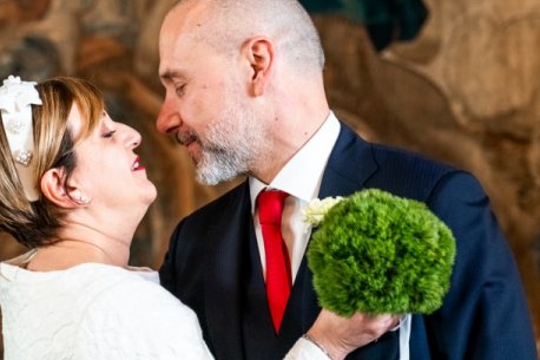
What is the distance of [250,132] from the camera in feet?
12.1

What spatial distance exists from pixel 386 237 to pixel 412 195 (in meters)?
0.52

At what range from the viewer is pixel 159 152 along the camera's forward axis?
9.42m

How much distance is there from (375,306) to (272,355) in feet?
2.02

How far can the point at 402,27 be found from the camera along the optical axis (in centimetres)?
953

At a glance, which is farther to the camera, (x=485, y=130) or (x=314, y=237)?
(x=485, y=130)

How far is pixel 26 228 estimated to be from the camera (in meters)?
3.35

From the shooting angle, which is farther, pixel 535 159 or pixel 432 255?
pixel 535 159

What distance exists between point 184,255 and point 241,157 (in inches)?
14.8

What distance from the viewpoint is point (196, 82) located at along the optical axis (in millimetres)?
3753

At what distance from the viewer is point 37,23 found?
9681 millimetres

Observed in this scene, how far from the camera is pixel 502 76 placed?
30.7 feet

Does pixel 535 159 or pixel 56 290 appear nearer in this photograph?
pixel 56 290

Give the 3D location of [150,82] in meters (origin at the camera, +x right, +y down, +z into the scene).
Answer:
(-0.87, -0.72, 9.57)

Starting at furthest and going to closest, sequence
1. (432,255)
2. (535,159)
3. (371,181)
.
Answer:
1. (535,159)
2. (371,181)
3. (432,255)

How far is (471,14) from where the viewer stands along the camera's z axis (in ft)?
31.0

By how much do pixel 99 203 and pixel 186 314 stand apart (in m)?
0.45

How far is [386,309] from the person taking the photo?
2924 millimetres

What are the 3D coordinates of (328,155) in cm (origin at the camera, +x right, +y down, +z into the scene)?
(16, -7, 367)

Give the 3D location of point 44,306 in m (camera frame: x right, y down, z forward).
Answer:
(-0.55, 0.31, 3.15)

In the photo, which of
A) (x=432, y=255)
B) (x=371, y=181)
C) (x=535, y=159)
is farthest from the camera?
(x=535, y=159)

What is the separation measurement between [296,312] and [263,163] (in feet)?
1.60

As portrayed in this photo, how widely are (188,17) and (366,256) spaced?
117 cm
